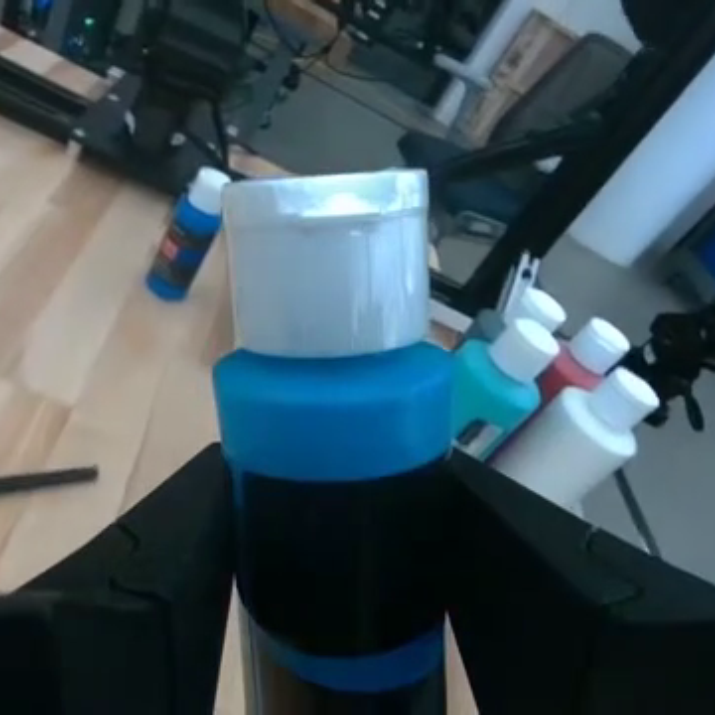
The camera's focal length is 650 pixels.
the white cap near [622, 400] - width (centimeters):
2.8
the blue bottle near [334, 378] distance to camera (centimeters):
7.9
